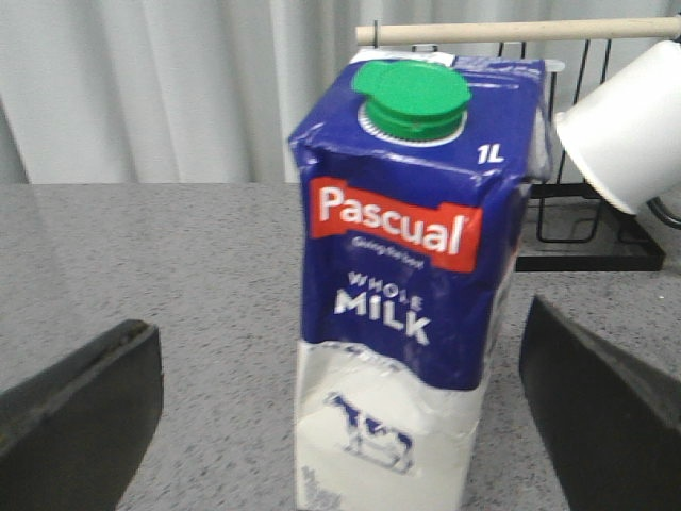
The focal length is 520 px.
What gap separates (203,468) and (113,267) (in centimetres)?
23.1

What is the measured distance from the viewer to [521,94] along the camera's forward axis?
17.6 cm

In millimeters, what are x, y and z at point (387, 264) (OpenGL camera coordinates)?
(15, -10, -170)

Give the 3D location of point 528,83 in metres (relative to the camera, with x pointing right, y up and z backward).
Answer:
(0.064, 0.052, -0.182)

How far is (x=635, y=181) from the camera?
0.363 metres

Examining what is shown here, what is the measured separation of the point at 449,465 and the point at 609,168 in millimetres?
254

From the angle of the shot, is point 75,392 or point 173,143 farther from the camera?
point 173,143

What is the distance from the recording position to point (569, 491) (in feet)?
0.319

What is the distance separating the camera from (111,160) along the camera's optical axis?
0.586m

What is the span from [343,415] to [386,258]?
7.8 cm

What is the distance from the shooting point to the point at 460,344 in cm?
17.1

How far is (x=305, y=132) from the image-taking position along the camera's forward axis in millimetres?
164

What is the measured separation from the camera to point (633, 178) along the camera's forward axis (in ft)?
1.187

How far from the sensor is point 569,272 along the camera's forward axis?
428 mm

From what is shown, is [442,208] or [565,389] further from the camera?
[442,208]

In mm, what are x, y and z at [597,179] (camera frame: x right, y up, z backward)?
(178, 38, -367)

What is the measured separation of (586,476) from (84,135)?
0.594m

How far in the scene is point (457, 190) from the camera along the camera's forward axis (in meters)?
0.147

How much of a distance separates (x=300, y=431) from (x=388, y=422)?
46mm

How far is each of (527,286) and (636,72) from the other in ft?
0.552

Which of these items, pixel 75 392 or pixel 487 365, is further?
pixel 487 365

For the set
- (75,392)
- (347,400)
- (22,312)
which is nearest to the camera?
(75,392)

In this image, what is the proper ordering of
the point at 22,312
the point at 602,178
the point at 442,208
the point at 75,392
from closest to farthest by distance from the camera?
1. the point at 75,392
2. the point at 442,208
3. the point at 602,178
4. the point at 22,312
